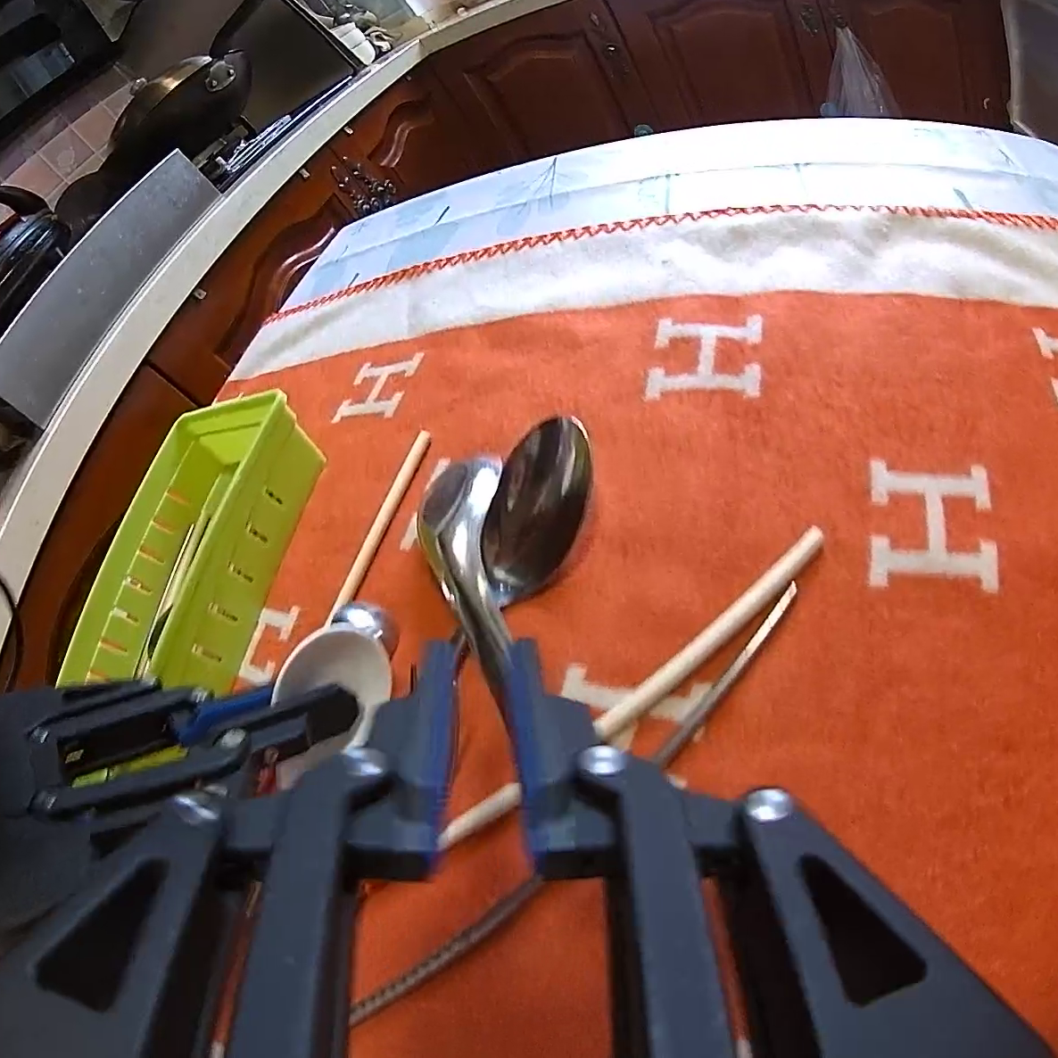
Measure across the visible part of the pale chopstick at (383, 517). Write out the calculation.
Real size ≈ 8.8 cm
Opposite edges: (339, 608), (426, 432)
Apparent size = √((426 − 339)² + (608 − 432)²) = 196 px
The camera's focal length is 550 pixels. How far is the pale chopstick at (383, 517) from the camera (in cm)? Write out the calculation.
Depth = focal length × real size / apparent size = 550 × 8.8 / 196 = 24.7 cm
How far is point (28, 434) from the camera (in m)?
0.427
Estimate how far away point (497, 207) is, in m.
0.355
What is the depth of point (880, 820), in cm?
9.5
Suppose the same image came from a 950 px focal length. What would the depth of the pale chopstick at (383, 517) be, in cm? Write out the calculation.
Depth = focal length × real size / apparent size = 950 × 8.8 / 196 = 42.7 cm
